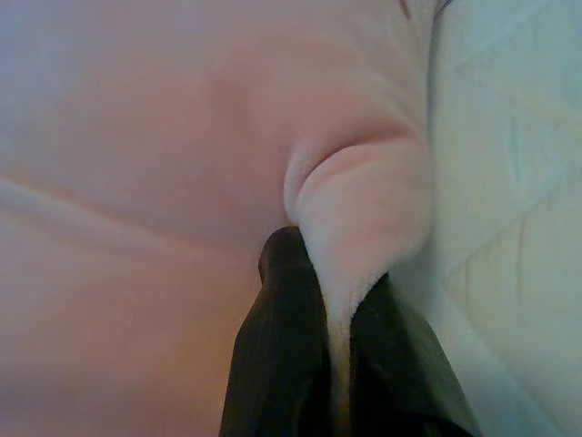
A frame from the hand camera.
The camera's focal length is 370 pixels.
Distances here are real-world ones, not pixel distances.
- range pixel (73, 198) to pixel (335, 170): 3 inches
- range pixel (241, 183) to pixel (336, 295): 2 inches
- range pixel (318, 305) to pixel (376, 213): 1 inch
- distance camera to pixel (376, 213): 3 inches
